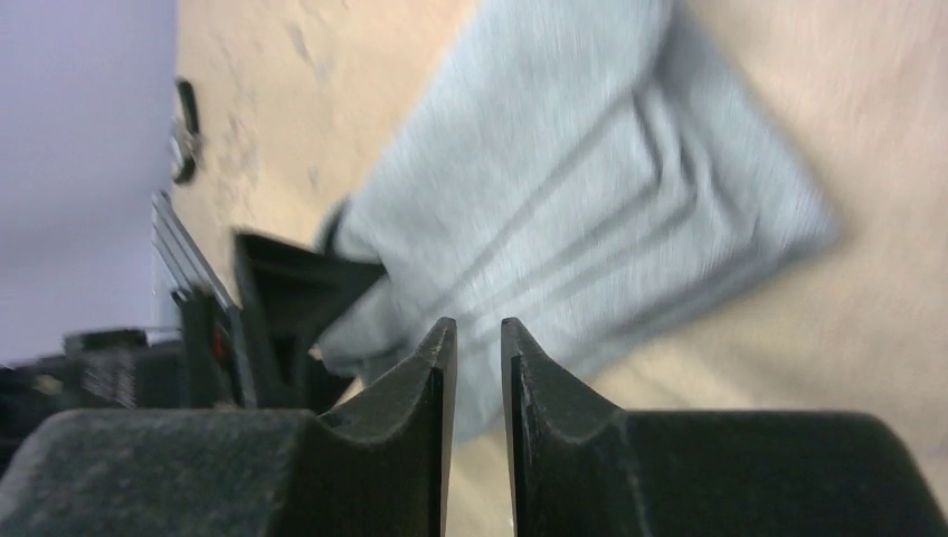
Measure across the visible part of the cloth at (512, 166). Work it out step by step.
True size ≈ 14.6 cm
Endpoints: (451, 53), (616, 358)
Apparent size = √((616 − 451)² + (358 − 53)²) = 347 px
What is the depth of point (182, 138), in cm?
51.5
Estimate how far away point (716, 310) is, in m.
0.159
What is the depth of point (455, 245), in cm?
23.5
